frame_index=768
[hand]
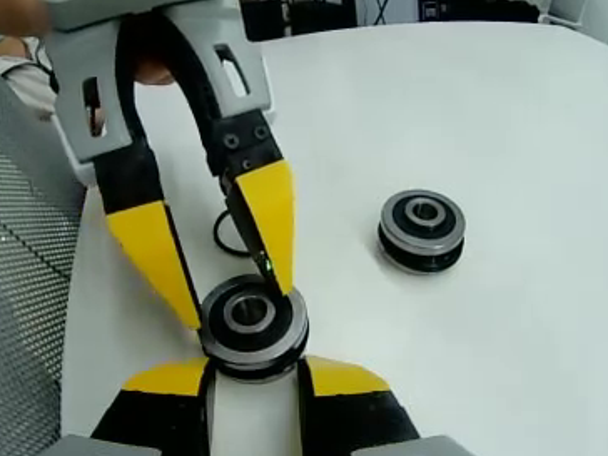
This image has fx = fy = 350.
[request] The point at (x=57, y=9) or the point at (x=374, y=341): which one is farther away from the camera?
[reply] The point at (x=374, y=341) is further.
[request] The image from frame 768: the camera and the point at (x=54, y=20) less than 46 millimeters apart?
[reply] No
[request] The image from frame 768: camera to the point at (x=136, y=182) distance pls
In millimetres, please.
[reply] Roughly 111 millimeters from the viewpoint.
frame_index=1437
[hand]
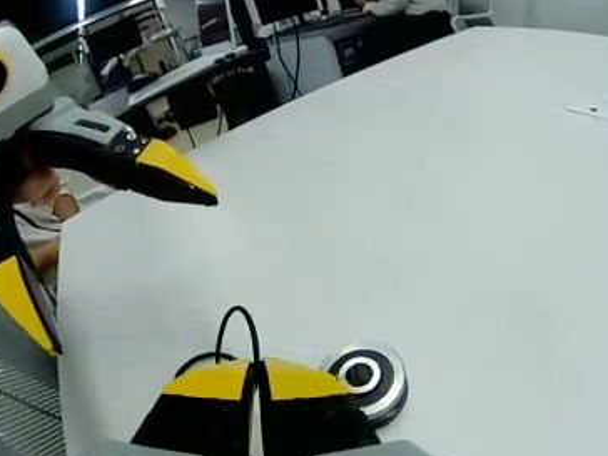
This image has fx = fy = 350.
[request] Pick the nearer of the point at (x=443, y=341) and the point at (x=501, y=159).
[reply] The point at (x=443, y=341) is nearer the lens.
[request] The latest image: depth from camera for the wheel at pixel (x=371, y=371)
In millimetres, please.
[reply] Its depth is about 153 millimeters.
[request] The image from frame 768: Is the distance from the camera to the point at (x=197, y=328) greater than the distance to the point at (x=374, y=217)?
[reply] No
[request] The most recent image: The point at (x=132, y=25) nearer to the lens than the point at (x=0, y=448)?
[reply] No
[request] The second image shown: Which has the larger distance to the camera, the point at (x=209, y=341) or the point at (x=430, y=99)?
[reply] The point at (x=430, y=99) is the farther one.
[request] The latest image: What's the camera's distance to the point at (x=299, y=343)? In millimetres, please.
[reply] Somewhere near 199 millimeters.
